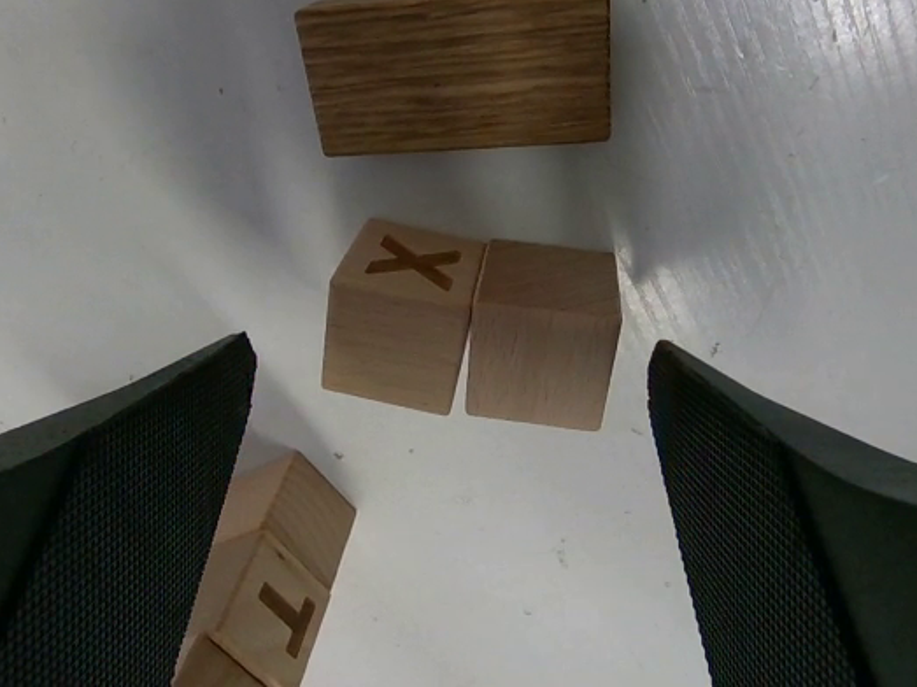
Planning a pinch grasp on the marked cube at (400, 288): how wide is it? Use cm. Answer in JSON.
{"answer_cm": 2.9}
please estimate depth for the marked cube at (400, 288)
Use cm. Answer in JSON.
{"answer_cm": 14.2}
